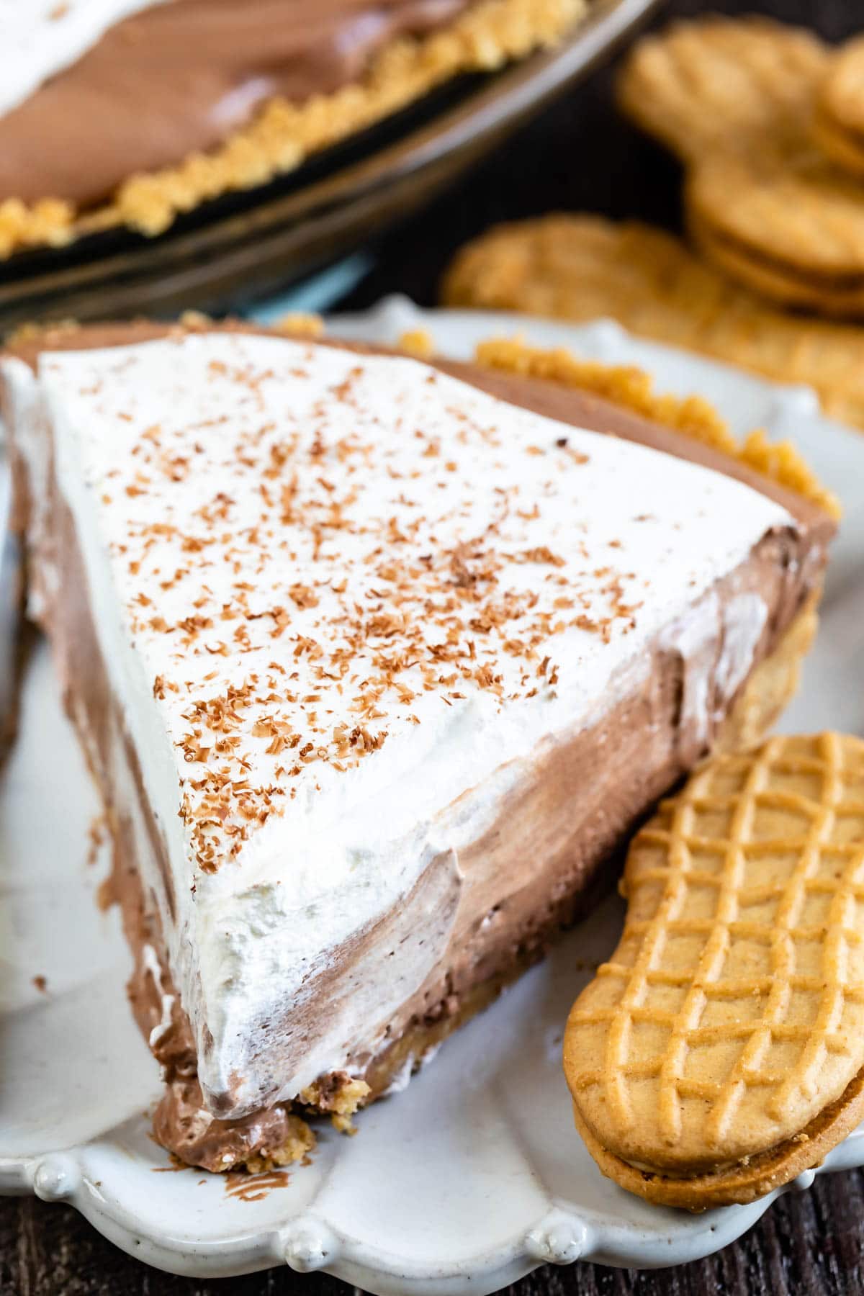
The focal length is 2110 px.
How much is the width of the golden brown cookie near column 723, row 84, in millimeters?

roughly 32mm

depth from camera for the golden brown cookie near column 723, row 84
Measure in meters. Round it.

Around 0.50m.

